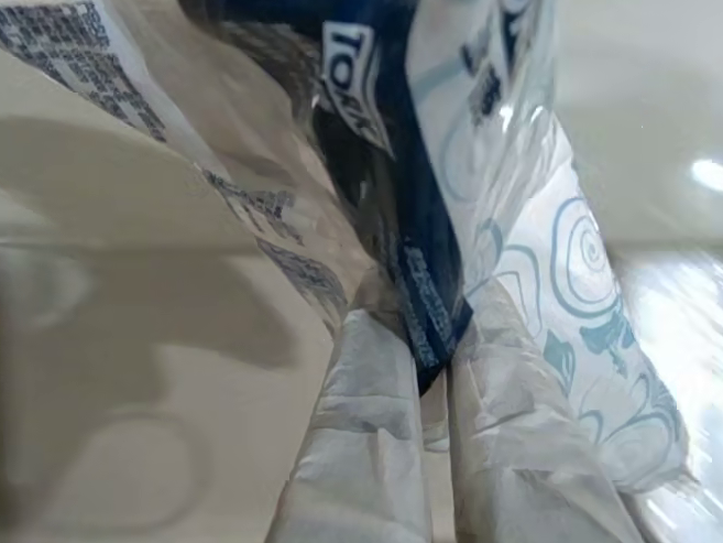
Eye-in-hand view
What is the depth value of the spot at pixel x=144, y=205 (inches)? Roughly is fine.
Somewhere near 14in.
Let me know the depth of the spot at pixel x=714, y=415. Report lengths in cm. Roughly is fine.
54cm from the camera.
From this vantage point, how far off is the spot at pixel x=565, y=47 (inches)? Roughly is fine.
It's roughly 14in from the lens.
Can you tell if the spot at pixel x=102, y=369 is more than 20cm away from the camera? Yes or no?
Yes
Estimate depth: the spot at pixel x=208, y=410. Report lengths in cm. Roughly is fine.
About 56cm.
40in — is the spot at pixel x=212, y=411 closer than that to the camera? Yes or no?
Yes
